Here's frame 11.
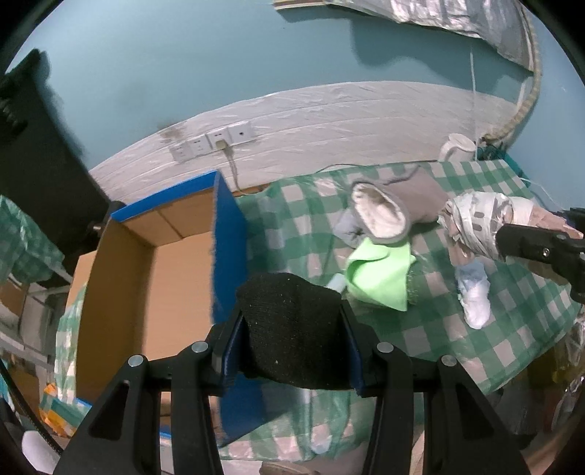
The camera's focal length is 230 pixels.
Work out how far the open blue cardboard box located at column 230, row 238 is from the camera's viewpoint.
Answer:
~26 cm
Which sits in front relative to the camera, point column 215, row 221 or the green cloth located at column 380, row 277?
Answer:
point column 215, row 221
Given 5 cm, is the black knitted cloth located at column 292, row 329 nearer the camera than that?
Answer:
no
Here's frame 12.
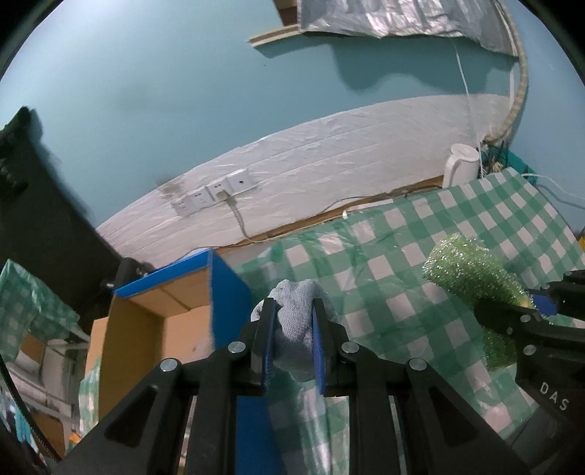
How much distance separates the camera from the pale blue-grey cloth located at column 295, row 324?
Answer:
~10 cm
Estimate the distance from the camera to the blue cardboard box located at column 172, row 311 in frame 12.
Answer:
~36 cm
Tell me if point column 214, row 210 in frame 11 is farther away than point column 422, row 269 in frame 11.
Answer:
no
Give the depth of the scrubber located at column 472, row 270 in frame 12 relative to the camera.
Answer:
~11 cm
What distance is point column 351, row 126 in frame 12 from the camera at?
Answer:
~66 cm
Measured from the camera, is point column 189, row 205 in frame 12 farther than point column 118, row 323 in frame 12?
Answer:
yes
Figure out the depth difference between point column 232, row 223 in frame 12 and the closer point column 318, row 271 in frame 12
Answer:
~58 cm
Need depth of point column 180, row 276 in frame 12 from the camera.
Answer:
~29 cm
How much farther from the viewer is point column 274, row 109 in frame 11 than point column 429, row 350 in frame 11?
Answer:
~46 cm
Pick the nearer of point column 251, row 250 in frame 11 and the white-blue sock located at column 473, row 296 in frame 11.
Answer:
the white-blue sock located at column 473, row 296 in frame 11
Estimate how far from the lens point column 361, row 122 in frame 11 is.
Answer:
~71 cm
